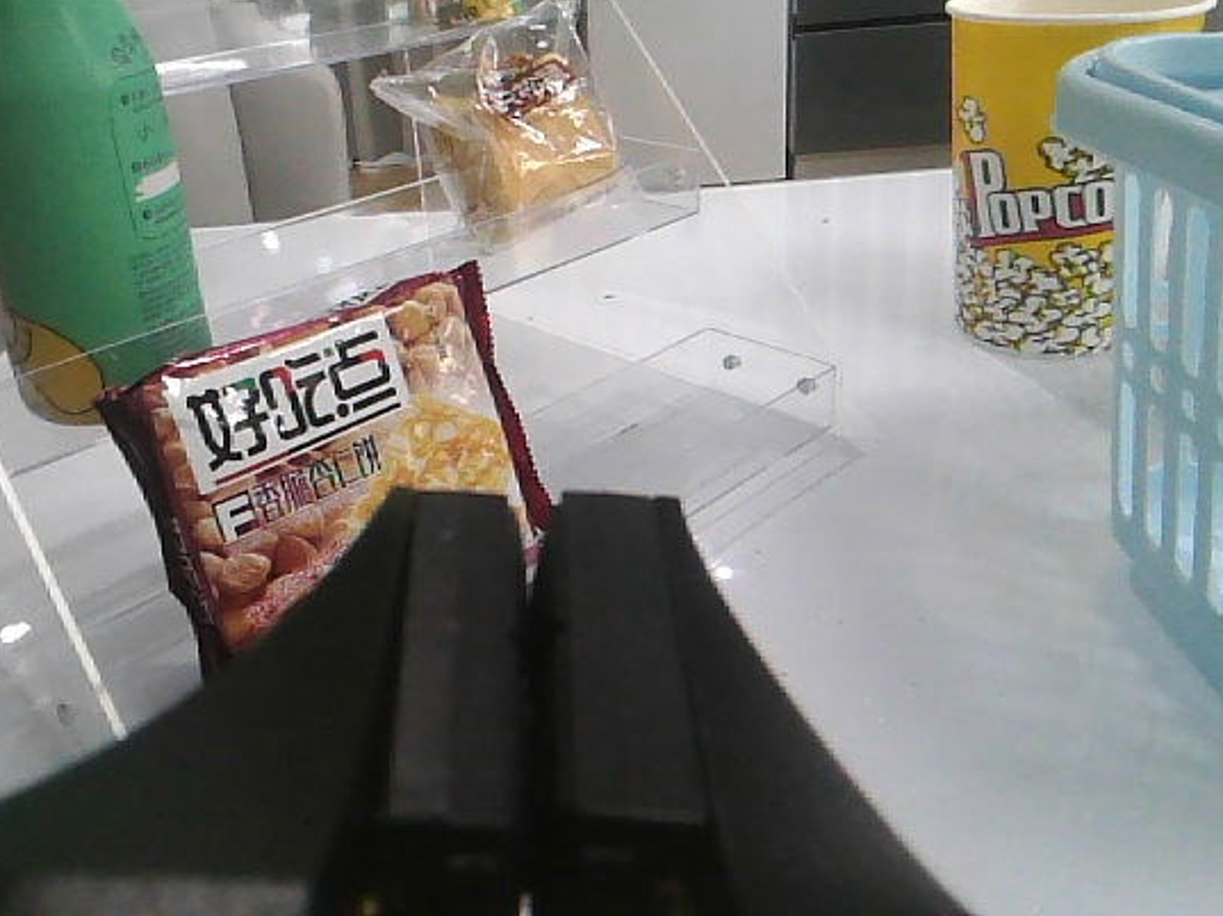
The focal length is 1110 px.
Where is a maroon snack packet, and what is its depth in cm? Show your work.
Position in the image: (342, 450)
Opposite edges: (158, 530), (507, 390)
Apparent size = sqrt((507 - 158)^2 + (530 - 390)^2) = 376 px
Physical size: about 13.7 cm
Depth = focal length * physical size / apparent size = 1110 * 13.7 / 376 = 40.4 cm
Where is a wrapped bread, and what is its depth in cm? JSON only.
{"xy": [515, 133], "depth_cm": 48.7}
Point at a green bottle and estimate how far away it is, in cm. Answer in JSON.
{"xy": [53, 142], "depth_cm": 34.1}
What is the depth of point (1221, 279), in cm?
31.5
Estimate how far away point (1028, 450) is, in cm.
50.6
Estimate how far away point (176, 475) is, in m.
0.341
